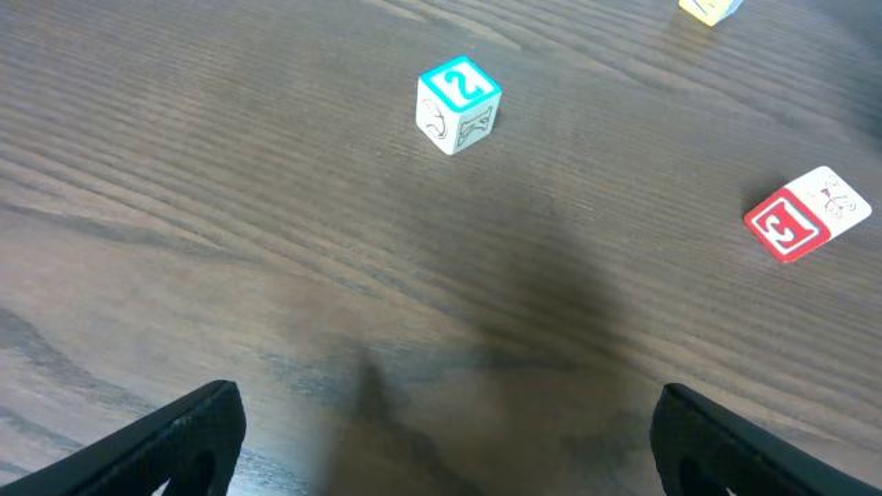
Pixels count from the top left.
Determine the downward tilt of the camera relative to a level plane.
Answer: 62 deg
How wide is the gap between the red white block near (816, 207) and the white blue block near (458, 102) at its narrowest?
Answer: 134 millimeters
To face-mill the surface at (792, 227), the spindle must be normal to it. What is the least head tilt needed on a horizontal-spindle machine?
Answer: 1 deg
